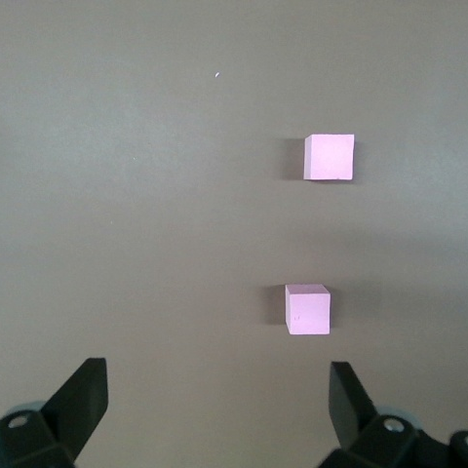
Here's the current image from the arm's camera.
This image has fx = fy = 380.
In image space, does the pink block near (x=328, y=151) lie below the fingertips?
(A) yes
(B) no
(B) no
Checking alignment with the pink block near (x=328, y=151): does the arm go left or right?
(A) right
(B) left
(A) right
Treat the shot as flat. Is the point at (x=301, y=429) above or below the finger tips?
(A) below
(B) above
(A) below
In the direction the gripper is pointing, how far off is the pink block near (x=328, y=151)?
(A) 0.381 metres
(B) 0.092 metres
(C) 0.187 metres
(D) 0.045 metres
(A) 0.381 metres
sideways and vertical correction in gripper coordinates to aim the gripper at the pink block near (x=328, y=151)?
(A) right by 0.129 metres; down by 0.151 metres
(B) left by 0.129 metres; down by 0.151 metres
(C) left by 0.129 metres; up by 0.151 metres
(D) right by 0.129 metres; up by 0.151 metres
(D) right by 0.129 metres; up by 0.151 metres
